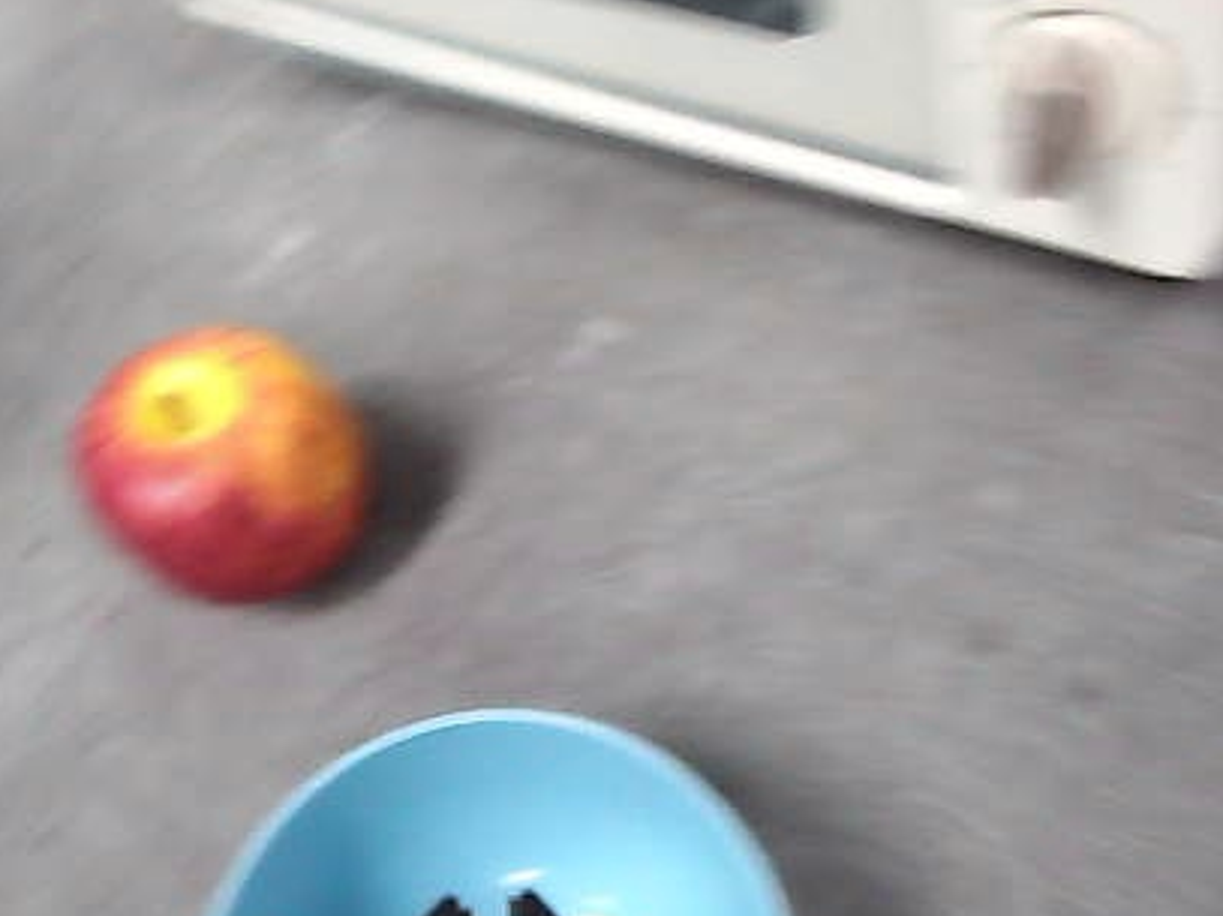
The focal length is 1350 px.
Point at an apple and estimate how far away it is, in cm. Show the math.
Position in the image: (223, 464)
Opposite edges: (112, 370), (341, 559)
Size in the image = √((341 − 112)² + (559 − 370)²) = 297 px
Real size ≈ 7.9 cm
Depth = focal length × real size / size in the image = 1350 × 7.9 / 297 = 35.9 cm
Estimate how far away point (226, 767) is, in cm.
36.3
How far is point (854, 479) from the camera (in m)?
0.35
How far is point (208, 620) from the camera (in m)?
0.39
